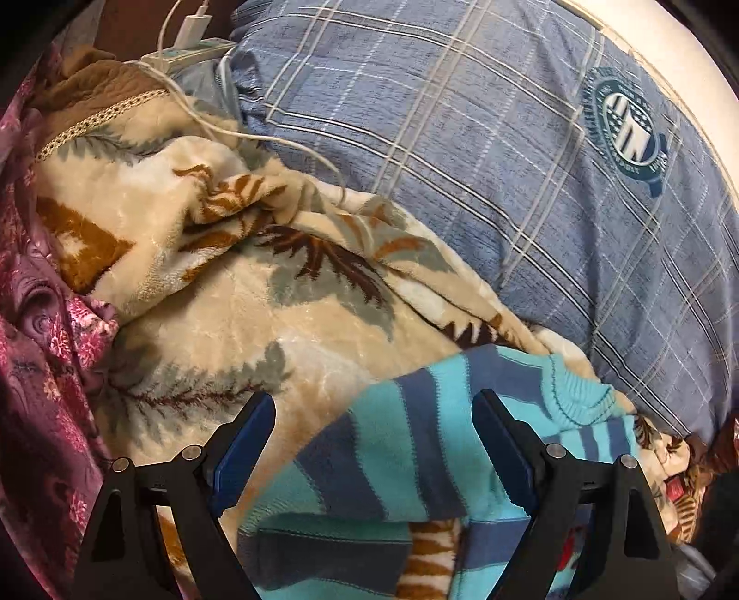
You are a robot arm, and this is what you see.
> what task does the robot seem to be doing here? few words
Probably picking up or folding a garment
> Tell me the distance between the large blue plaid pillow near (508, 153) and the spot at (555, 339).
approximately 235 mm
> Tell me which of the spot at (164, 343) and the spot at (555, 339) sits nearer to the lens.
the spot at (164, 343)
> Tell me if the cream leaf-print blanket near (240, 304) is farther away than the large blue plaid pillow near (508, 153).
nope
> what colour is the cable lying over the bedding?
The cable is white.
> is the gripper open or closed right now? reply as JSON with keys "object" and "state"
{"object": "gripper", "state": "open"}
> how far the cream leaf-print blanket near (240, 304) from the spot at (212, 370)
approximately 60 mm
